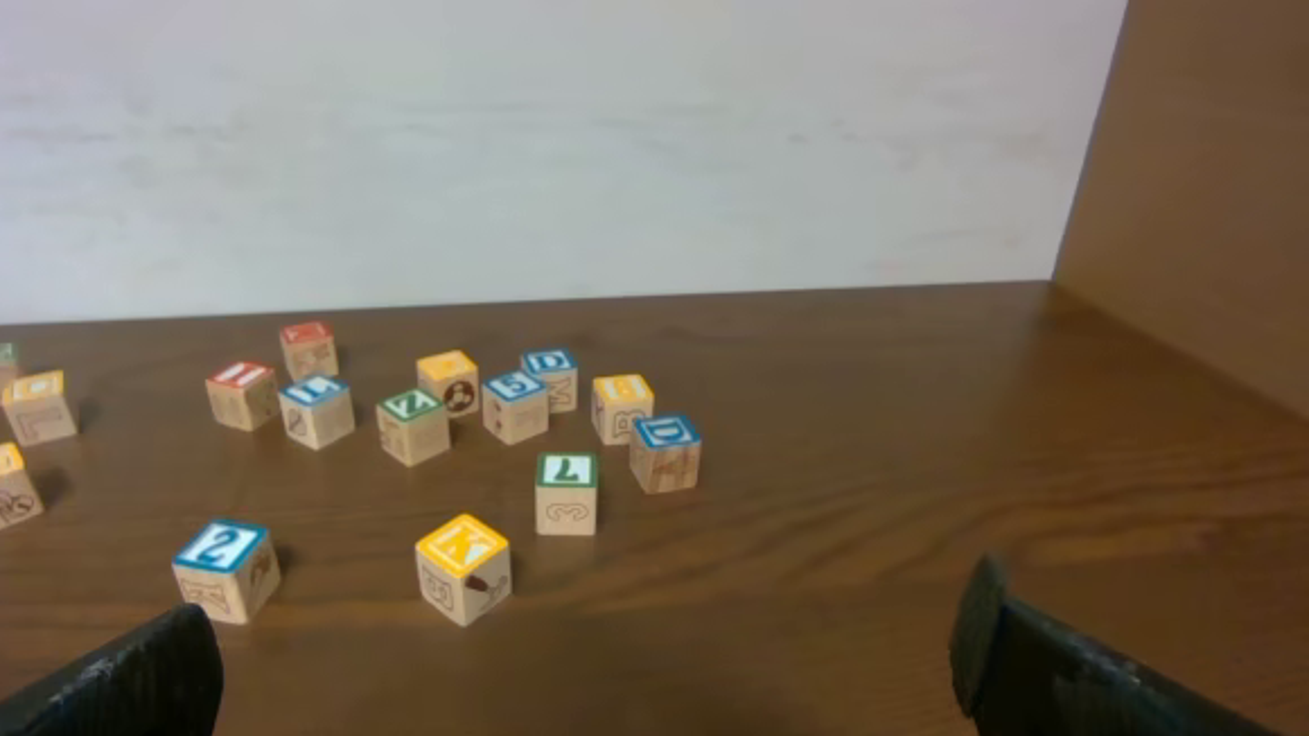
Q1. What displacement of the pale block at x=414, y=425, in camera-frame left/right, up/down and forward/back, would make it coincide with the blue-lettered cube at x=319, y=416?
A1. left 5.8 cm, up 0.5 cm and forward 1.6 cm

Q2. is the blue-lettered cube at x=319, y=416 more than 9 cm across
A2. nope

Q3. Does the width of the pale block at x=414, y=425 exceed 2 cm?
A3. yep

